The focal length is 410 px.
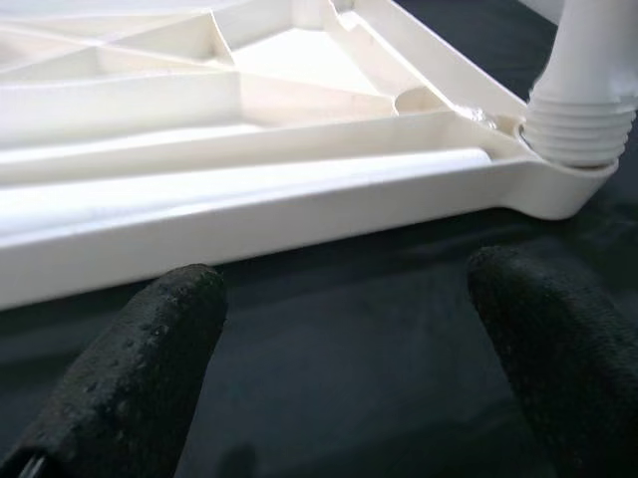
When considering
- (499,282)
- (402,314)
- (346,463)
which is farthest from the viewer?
(402,314)

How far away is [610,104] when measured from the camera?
18.7 centimetres

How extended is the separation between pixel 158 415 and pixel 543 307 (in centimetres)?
6.9

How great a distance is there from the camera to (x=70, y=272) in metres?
0.15

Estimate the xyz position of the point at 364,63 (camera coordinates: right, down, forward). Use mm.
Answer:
(30, -132, 305)

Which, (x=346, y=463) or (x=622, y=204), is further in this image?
(x=622, y=204)

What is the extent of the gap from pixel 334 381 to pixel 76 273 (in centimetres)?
10.6

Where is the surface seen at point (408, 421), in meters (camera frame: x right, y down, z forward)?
(0.029, 0.063, 0.137)

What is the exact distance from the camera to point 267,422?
0.438ft

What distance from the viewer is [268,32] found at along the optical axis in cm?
34.3

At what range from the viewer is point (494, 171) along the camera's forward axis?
7.90 inches

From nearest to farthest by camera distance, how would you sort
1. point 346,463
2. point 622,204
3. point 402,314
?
point 346,463, point 402,314, point 622,204

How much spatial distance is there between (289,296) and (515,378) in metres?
0.10

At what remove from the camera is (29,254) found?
14.3cm

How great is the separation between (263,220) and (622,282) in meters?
0.17

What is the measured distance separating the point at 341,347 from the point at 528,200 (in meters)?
0.13

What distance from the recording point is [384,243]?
0.632 feet

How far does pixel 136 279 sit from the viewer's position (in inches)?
6.49

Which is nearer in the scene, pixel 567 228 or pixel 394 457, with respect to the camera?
pixel 394 457

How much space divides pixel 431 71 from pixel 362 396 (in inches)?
8.98

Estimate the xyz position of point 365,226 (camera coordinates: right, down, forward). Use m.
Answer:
(0.020, -0.005, 0.194)

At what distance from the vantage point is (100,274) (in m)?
0.16

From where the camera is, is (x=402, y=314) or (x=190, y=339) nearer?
(x=190, y=339)
